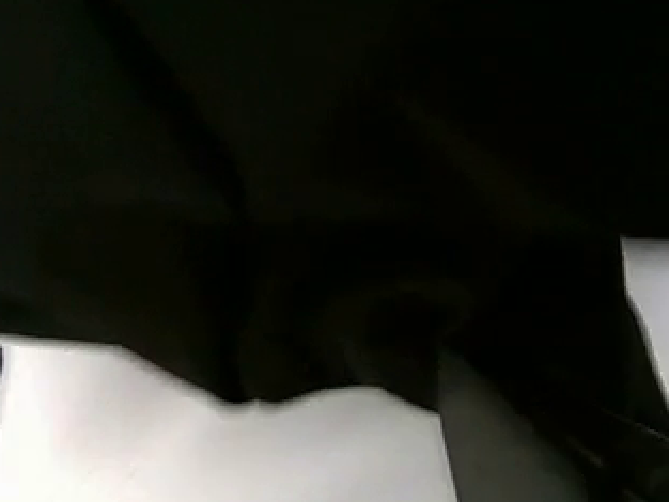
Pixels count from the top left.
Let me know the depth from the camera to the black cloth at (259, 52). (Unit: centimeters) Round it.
15 cm
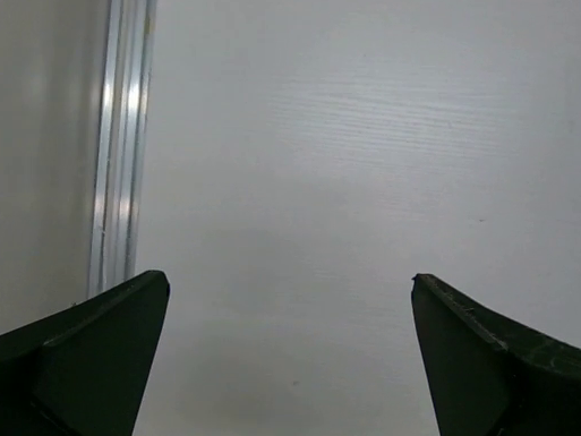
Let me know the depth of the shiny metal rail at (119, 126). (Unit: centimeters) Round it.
41 cm
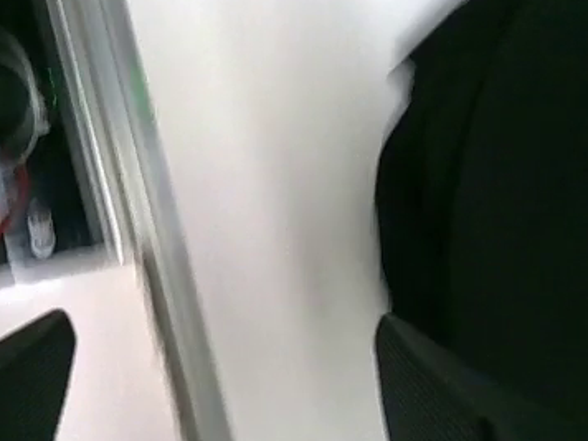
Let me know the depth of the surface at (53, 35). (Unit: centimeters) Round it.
35 cm
